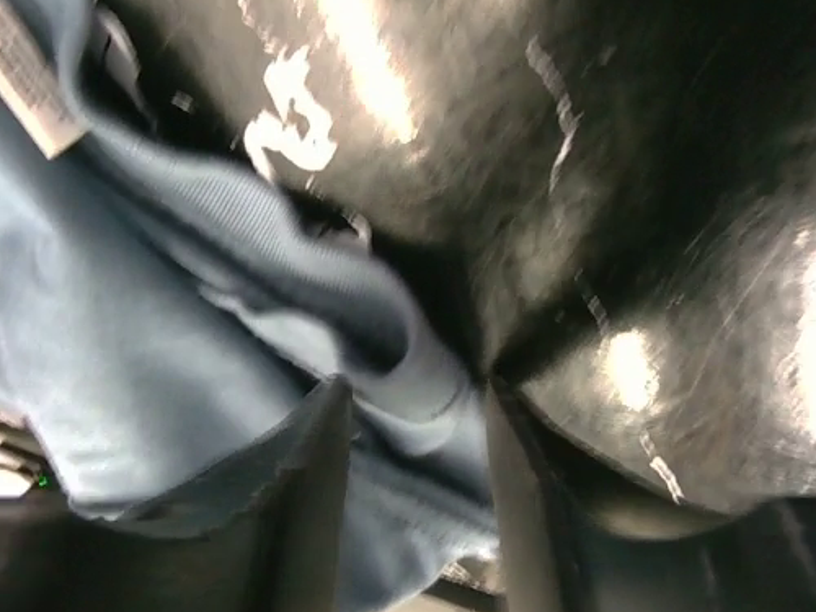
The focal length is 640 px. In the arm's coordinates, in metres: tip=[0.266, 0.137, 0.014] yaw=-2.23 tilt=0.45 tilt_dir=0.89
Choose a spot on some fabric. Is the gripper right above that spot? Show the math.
Fabric: pixel (121, 291)
Where the gripper would land: (416, 390)
Offset right in the image ≈ -0.062 m
Offset up in the image ≈ 0.024 m
Image right, in the arm's axes = (cos(yaw), sin(yaw)) = (cos(-2.23), sin(-2.23)) = (-0.612, -0.790)
Image up, in the arm's axes = (-sin(yaw), cos(yaw)) = (0.790, -0.612)
Move = offset right × image right + offset up × image up = -0.062 × (-0.612, -0.790) + 0.024 × (0.790, -0.612) = (0.057, 0.034) m
New position = tip + move = (0.266, 0.137) + (0.057, 0.034) = (0.323, 0.171) m
Length of the move = √(0.057² + 0.034²) = 0.066 m
Lined up (within 0.02 m)? 0.066 ≥ 0.02, so no
